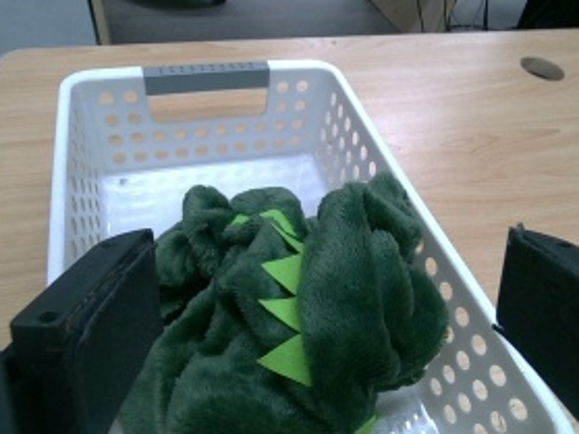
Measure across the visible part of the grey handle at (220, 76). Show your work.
Physical size: about 7.7 cm
Edge pixels: (146, 81), (268, 74)
Apparent size = sqrt((268 - 146)^2 + (81 - 74)^2) = 122 px
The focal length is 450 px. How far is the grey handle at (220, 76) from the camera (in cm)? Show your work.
Depth = focal length * physical size / apparent size = 450 * 7.7 / 122 = 28.4 cm
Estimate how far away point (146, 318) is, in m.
0.090
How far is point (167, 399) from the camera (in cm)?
18.0
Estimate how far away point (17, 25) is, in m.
1.215
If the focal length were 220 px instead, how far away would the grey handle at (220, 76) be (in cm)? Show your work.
Depth = focal length * physical size / apparent size = 220 * 7.7 / 122 = 13.9 cm
